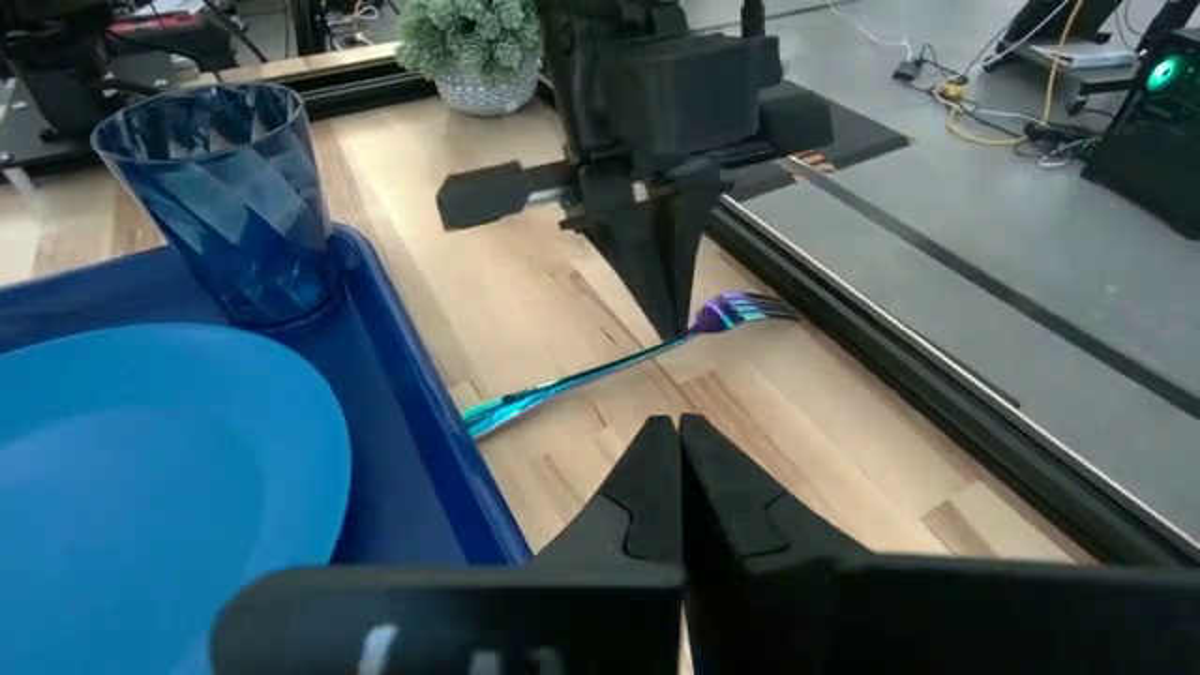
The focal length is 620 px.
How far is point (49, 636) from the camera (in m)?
0.220
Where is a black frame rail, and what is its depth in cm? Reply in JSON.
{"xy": [900, 375], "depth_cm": 30.6}
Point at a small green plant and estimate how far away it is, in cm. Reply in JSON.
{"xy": [479, 38], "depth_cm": 46.9}
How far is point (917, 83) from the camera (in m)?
2.808
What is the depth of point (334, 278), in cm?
35.4
